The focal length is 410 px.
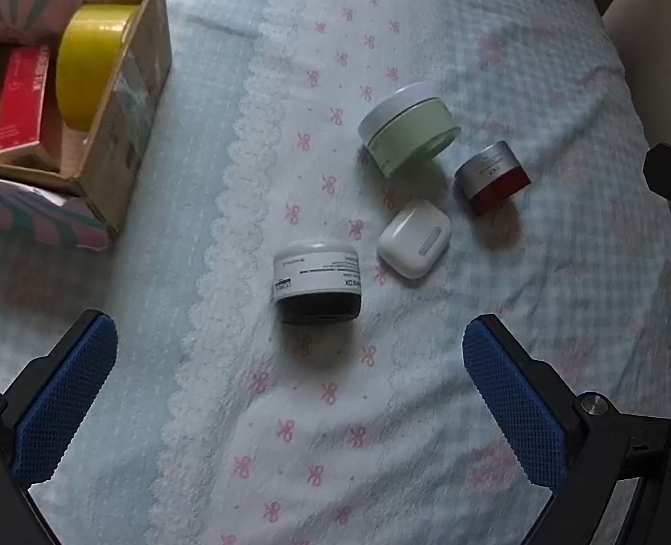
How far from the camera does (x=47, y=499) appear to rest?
0.669ft

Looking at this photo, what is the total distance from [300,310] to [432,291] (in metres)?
0.114

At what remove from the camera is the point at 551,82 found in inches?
15.19

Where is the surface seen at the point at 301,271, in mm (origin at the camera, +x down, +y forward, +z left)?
(-1, 242, 20)

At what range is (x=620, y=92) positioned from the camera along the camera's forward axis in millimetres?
429

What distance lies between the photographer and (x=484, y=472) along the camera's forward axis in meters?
0.274

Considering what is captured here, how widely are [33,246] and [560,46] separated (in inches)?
23.54

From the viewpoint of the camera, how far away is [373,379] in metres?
0.282

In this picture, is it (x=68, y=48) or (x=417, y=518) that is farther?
(x=417, y=518)

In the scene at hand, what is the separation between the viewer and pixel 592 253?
345mm

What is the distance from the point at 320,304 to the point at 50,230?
0.190m

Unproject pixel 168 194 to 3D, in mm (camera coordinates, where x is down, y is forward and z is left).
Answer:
(-55, 279, 121)

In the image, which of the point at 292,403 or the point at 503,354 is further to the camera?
the point at 292,403

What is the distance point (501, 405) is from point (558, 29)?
1.757 feet

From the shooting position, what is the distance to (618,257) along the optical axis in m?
0.351

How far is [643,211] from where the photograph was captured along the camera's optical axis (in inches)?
14.84

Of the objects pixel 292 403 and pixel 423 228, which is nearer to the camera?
pixel 292 403
